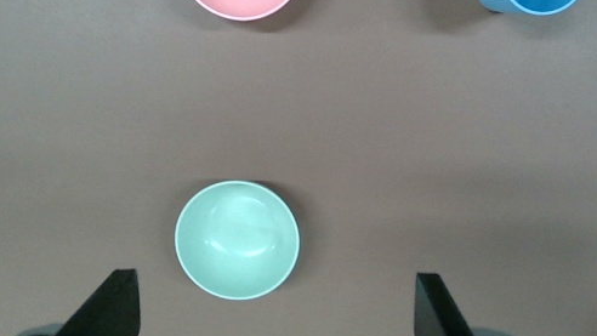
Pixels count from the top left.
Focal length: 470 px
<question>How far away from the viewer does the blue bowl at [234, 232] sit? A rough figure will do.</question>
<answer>Approximately 22 in</answer>
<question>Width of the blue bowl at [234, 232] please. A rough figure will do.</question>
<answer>Approximately 5 in</answer>
